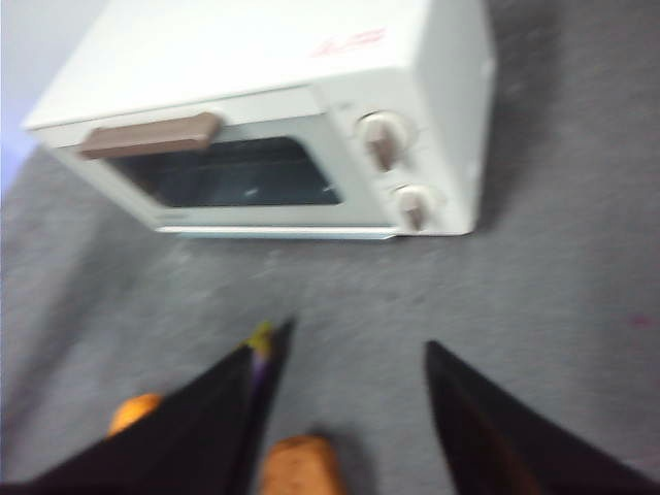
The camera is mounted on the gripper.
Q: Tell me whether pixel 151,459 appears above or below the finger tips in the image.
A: below
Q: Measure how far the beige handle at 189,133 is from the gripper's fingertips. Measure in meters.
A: 0.240
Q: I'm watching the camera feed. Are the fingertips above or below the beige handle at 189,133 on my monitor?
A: below
